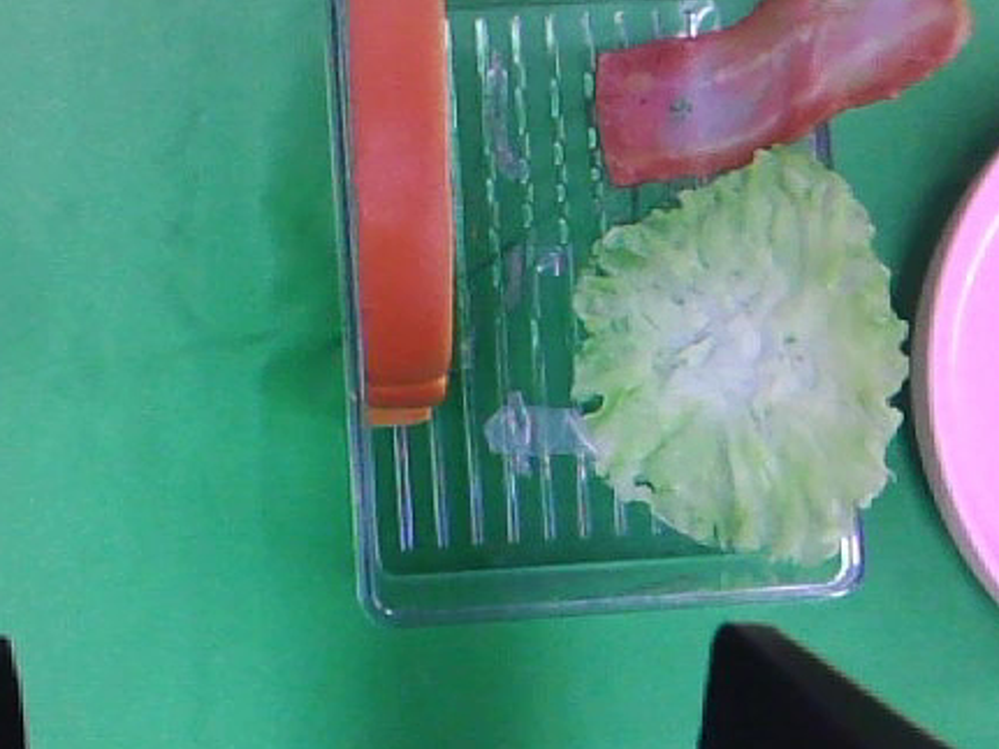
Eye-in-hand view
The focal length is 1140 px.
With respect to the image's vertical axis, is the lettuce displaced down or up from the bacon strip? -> down
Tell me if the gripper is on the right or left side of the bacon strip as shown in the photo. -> left
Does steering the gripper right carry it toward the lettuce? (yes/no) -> Yes.
